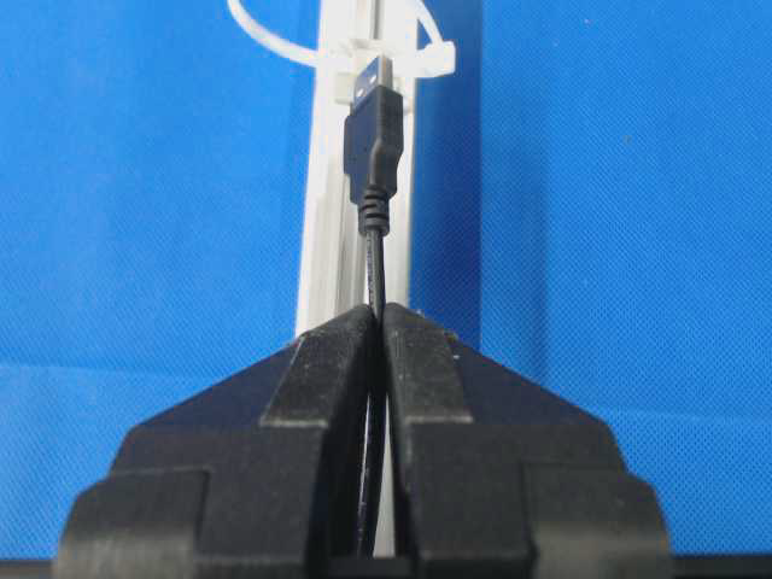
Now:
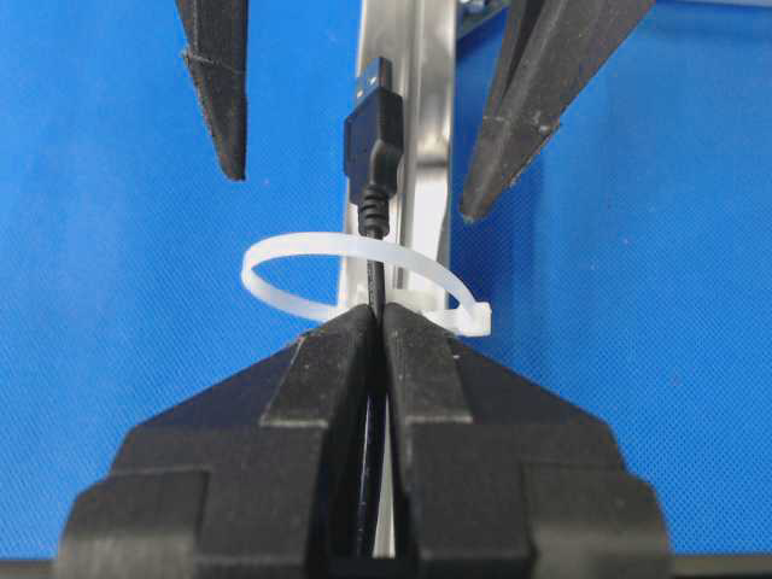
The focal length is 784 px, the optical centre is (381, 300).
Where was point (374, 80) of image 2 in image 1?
moved
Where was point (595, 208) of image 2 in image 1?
out of view
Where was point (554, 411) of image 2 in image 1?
on the gripper
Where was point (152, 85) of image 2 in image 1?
out of view
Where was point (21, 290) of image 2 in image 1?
[30, 68]
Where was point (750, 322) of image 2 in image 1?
[699, 91]
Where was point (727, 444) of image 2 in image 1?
[673, 193]
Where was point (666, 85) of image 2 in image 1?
out of view
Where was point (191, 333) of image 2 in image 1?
[187, 104]
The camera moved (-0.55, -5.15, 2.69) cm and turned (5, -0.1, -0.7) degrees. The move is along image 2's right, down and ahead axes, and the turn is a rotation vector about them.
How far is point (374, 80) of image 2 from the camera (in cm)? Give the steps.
Same point in image 1: it moved, so can't triangulate
Depth by eye ≈ 17.3 cm
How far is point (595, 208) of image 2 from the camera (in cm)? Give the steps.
Same point in image 1: out of view, so can't triangulate
Depth by eye ≈ 25.0 cm
